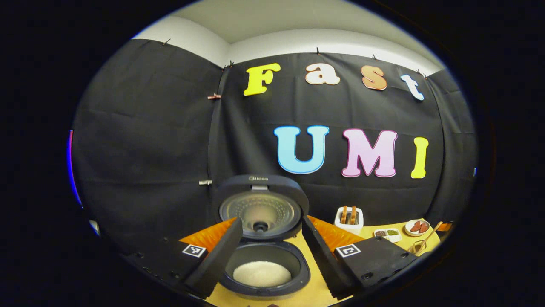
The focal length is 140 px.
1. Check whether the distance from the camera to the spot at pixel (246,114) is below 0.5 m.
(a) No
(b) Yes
(a) No
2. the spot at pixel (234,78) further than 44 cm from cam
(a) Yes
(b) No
(a) Yes
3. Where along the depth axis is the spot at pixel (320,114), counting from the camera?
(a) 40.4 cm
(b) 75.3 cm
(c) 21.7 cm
(b) 75.3 cm
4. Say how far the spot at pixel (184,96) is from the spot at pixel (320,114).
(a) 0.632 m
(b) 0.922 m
(b) 0.922 m
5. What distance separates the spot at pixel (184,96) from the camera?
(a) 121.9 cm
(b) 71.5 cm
(b) 71.5 cm
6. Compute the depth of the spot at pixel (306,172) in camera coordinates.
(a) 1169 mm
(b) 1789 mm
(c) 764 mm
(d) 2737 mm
(c) 764 mm
